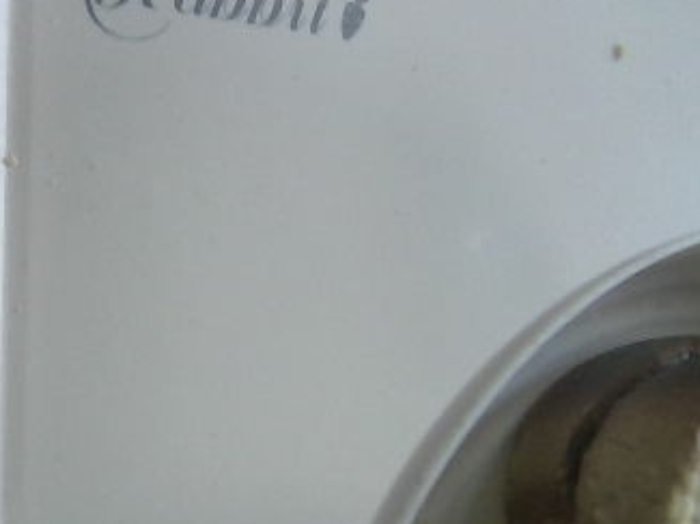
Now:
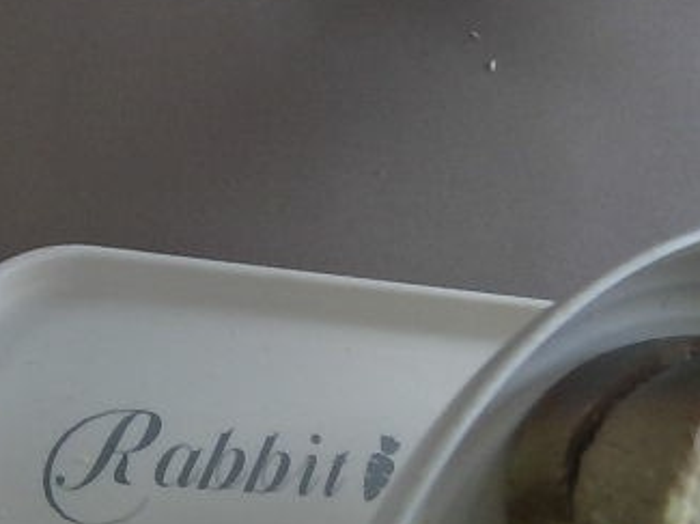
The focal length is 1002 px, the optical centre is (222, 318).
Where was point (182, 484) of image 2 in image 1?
[196, 12]
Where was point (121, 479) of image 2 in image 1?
[148, 3]
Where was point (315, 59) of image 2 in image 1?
out of view
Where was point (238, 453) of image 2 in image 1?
out of view
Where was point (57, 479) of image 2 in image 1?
out of view
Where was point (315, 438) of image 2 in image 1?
out of view
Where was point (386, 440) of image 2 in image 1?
out of view
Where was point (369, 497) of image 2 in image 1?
[348, 35]
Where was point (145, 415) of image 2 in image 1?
out of view
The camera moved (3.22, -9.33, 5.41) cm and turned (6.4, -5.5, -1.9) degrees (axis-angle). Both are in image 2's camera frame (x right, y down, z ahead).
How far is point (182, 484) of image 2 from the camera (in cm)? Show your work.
Match in image 1: (196, 12)
Lens distortion: small
With the camera's turn undone = (196, 12) rotated by (-6.4, 5.5, 1.9) degrees = (300, 131)
Shift in y = 131 - 484 = -353 px
Pixels from centre = 131 - 318 = -187 px
Depth = (focal length × move down - pixels from centre × move ahead) / shift = (1002 × (-9.33) - (-187) × 5.41) / (-353) = (-9348.66 - (-1011.67)) / (-353) = -8336.99 / (-353) = 23.6 cm
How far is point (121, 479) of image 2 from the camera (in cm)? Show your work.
Match in image 1: (148, 3)
Lens distortion: small
With the camera's turn undone = (148, 3) rotated by (-6.4, 5.5, 1.9) degrees = (253, 122)
Shift in y = 122 - 479 = -357 px
Pixels from centre = 122 - 318 = -196 px
Depth = (focal length × move down - pixels from centre × move ahead) / shift = (1002 × (-9.33) - (-196) × 5.41) / (-357) = (-9348.66 - (-1060.36)) / (-357) = -8288.3 / (-357) = 23.2 cm
